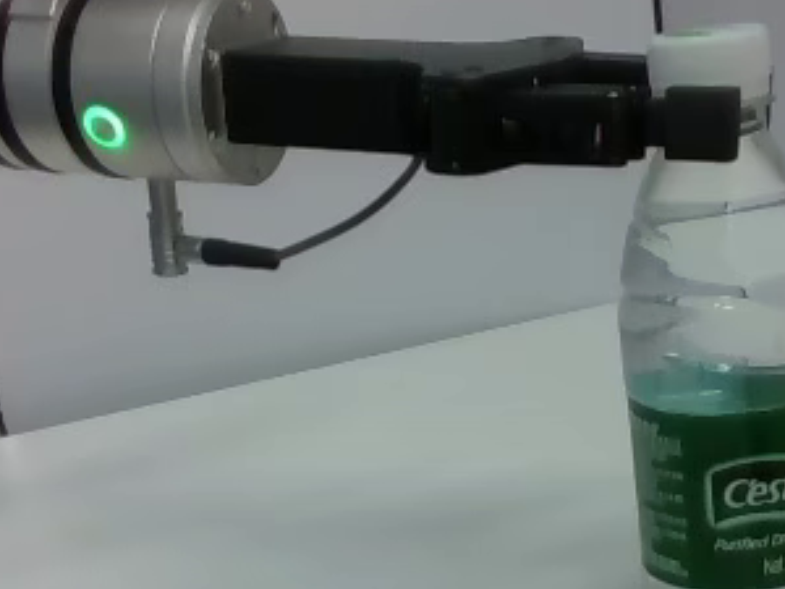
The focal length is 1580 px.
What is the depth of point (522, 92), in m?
0.424
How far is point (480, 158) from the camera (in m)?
0.429
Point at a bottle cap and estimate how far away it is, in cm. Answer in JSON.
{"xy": [731, 53], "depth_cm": 41.5}
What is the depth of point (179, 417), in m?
0.840
